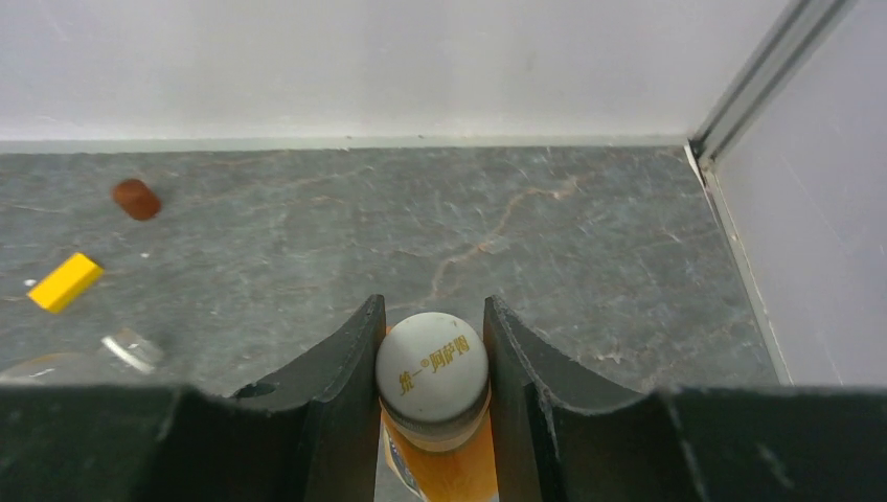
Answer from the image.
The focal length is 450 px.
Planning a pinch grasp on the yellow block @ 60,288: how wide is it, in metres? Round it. 0.03 m
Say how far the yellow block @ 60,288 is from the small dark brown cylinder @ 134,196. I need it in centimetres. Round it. 10 cm
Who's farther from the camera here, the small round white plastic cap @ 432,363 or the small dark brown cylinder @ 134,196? The small dark brown cylinder
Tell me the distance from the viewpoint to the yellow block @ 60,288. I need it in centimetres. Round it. 38 cm
